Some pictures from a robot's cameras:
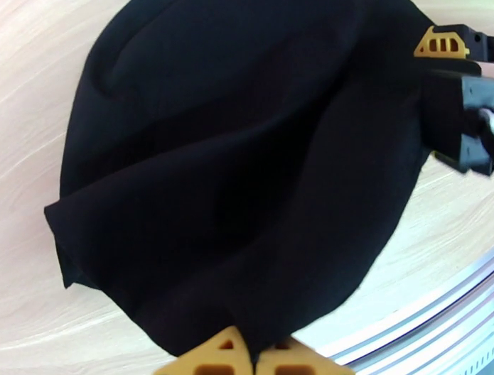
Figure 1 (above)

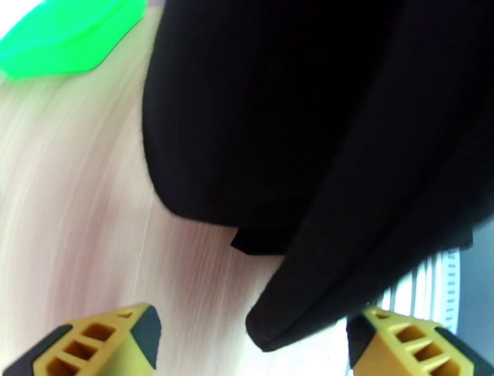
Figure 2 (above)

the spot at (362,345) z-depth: 7.5 centimeters
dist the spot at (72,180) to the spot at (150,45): 23.9 centimeters
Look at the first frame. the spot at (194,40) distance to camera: 23.2 centimeters
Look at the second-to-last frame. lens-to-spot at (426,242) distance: 24.1 centimeters
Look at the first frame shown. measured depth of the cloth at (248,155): 22.2 centimeters
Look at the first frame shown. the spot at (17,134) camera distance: 24.4 centimeters
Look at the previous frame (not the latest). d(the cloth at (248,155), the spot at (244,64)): 8.3 centimeters
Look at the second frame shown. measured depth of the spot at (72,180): 23.3 centimeters
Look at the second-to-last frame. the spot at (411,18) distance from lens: 22.9 centimeters
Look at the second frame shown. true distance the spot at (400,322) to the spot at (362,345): 1.6 centimeters
